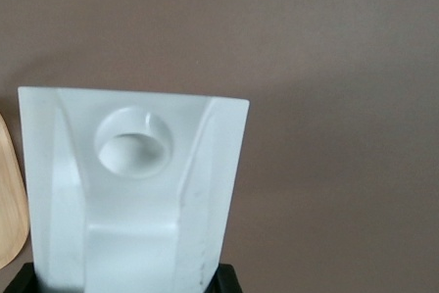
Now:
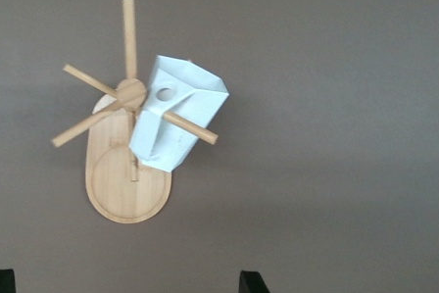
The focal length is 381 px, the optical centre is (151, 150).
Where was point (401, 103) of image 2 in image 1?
[336, 15]
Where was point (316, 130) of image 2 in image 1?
[220, 84]
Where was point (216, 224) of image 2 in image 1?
hidden
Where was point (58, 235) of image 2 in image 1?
out of view
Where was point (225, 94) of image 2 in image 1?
moved
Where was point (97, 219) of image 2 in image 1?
out of view
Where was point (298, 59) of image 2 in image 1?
out of view
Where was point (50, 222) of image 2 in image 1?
out of view
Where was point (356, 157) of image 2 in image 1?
[287, 108]
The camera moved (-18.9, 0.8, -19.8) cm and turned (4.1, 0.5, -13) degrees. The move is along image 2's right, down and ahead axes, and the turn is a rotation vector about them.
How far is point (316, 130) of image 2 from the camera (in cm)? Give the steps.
In image 1: (220, 84)
Lens distortion: small
With the camera's turn undone = (220, 84) rotated by (-4.1, -0.5, 13) degrees = (226, 128)
Shift in x = 226 - 316 = -90 px
Pixels from centre = 226 - 151 = 75 px
Depth = (focal length * move right - pixels from centre * move ahead) / shift = (381 * (-18.9) - 75 * (-19.8)) / (-90) = (-7200.9 - (-1485)) / (-90) = -5715.9 / (-90) = 63.5 cm
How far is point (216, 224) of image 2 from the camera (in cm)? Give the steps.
In image 1: hidden, so can't triangulate
Estimated depth: about 63.4 cm
